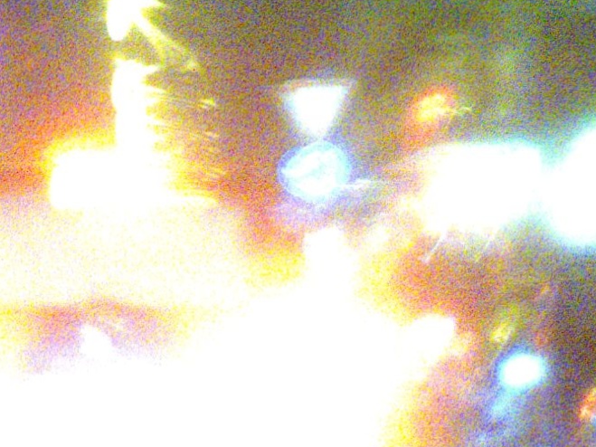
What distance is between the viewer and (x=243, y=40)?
37.6 m

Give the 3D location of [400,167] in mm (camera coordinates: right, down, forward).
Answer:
(1240, -663, 37630)

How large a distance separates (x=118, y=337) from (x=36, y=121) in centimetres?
98

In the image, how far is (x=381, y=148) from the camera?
3768 cm

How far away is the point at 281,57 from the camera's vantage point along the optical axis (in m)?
37.6

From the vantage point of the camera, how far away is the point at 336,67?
37631 millimetres

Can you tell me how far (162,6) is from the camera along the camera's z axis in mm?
37526

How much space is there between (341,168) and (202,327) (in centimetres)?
2471

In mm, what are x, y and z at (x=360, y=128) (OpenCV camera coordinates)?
(755, -1140, 37669)

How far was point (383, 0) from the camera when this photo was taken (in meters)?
37.5

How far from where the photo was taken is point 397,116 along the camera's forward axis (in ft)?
123

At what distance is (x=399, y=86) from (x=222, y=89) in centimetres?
214

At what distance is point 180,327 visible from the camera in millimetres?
13010

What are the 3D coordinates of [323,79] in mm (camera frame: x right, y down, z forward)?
(305, -1731, 37635)

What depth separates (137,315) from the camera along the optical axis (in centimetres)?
1300

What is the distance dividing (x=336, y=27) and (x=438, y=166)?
6.77 feet
